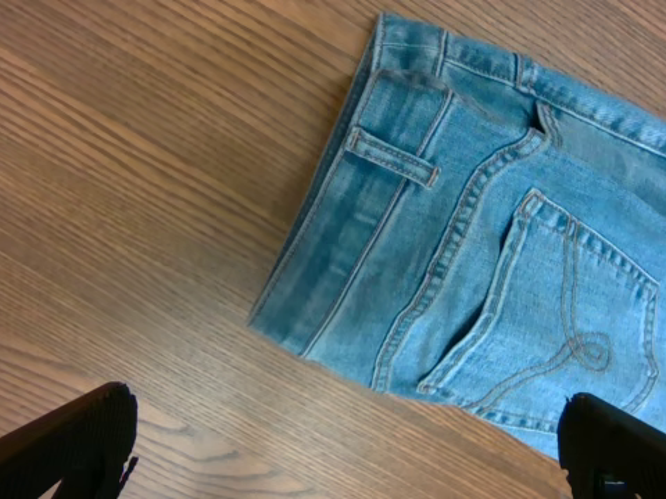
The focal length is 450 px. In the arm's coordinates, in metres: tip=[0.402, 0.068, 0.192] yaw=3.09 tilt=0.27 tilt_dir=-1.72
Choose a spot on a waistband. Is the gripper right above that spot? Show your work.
Waistband: at (337, 237)
Spot straight below the gripper: (341, 265)
Error right in the picture ≈ -0.002 m
Error up in the picture ≈ 0.014 m
Picture right, in the arm's axes = (cos(yaw), sin(yaw)) = (cos(3.09), sin(3.09)) = (-0.999, 0.052)
Picture up, in the arm's axes = (-sin(yaw), cos(yaw)) = (-0.052, -0.999)
Move = error right × picture right + error up × picture up = -0.002 × (-0.999, 0.052) + 0.014 × (-0.052, -0.999) = (0.001, -0.014) m
Goal = tip + move = (0.402, 0.068) + (0.001, -0.014) = (0.403, 0.054) m
Distance to move = √(0.001² + (-0.014)²) = 0.014 m
Lined up (within 0.02 m)? 0.014 < 0.02, so yes
